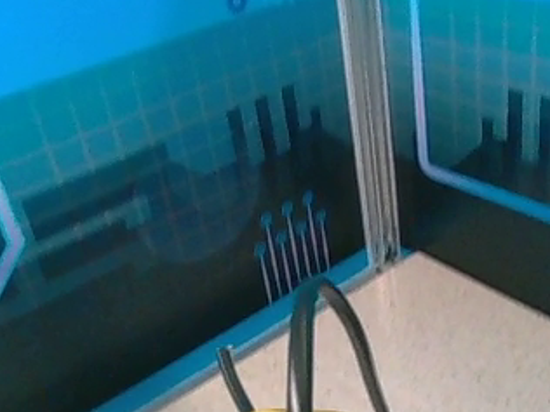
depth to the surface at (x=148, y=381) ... 894 mm
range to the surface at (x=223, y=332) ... 953 mm
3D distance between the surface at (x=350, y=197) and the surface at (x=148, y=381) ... 390 mm
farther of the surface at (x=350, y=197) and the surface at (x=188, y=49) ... the surface at (x=350, y=197)
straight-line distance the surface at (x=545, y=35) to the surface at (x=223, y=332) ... 561 mm
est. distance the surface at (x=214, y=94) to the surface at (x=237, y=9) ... 104 mm
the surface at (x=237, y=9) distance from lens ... 804 mm
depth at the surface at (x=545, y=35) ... 710 mm
